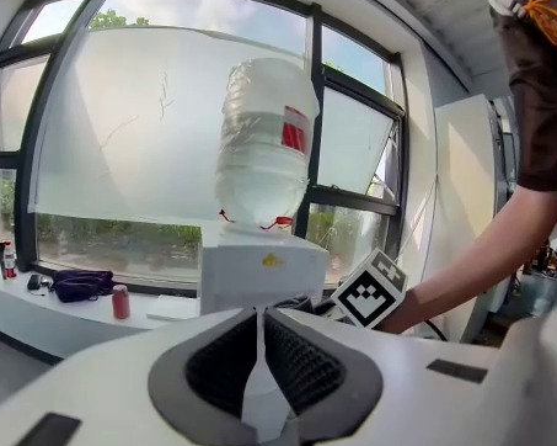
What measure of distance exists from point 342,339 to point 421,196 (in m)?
1.633

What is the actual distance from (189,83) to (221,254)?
1.064 metres

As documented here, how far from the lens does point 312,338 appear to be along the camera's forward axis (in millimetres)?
73

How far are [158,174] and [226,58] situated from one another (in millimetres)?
827

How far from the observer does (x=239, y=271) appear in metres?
0.362

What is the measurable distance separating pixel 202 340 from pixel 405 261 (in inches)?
66.46

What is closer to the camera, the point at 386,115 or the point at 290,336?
the point at 290,336

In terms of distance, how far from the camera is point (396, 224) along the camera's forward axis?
143.7cm

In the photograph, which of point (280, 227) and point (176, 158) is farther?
point (176, 158)

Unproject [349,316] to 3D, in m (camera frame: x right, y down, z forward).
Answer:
(0.091, 0.117, 0.218)

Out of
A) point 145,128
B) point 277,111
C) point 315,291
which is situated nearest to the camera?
point 277,111

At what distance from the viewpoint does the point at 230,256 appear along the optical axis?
353 millimetres

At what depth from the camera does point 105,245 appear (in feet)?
2.615

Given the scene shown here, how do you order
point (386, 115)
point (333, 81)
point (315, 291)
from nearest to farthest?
point (315, 291)
point (333, 81)
point (386, 115)

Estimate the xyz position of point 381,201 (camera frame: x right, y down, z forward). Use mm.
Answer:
(796, -161, 1350)

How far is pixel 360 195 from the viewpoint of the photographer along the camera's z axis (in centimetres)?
126.3

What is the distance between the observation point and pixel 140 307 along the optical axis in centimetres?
70.2

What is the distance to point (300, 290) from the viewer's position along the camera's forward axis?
0.434m

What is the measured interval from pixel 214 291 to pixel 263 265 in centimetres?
11.4

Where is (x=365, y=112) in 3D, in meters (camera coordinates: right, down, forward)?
(0.692, -0.841, 1.259)

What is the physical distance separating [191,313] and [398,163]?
5.921 feet

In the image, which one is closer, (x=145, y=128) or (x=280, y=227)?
(x=280, y=227)

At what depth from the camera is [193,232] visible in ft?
3.189
